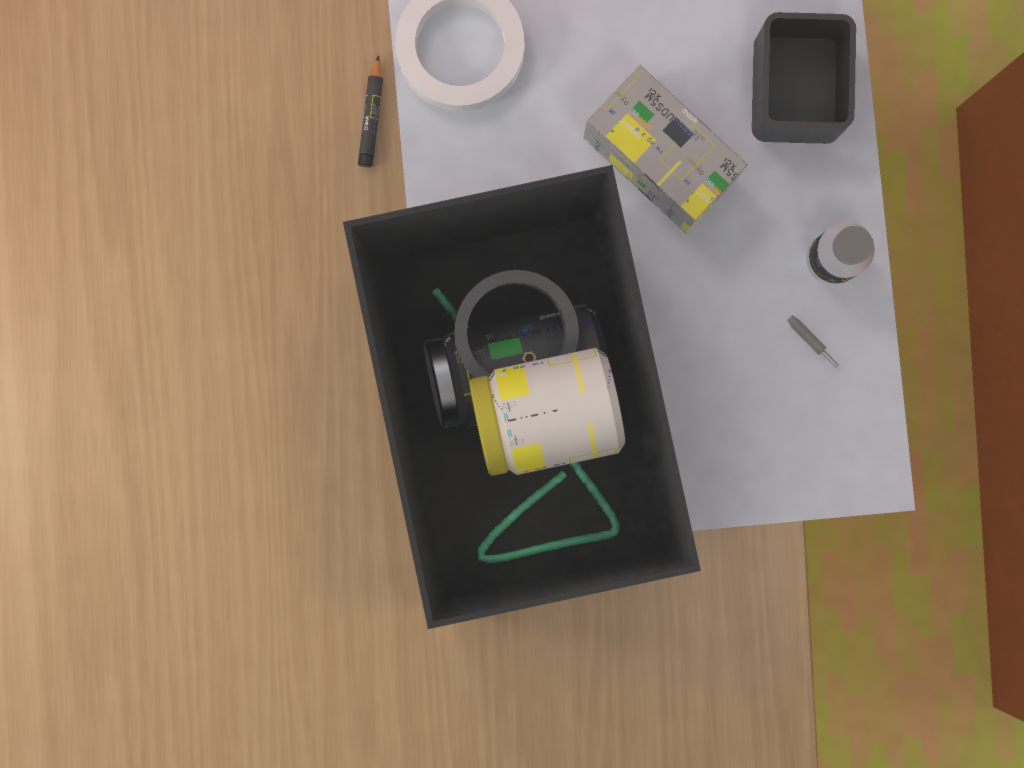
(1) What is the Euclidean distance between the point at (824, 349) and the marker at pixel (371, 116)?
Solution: ~0.43 m
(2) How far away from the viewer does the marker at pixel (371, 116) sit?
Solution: ~1.46 m
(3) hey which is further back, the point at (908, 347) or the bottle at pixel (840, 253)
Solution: the point at (908, 347)
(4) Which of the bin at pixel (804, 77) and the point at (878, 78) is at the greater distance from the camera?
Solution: the point at (878, 78)
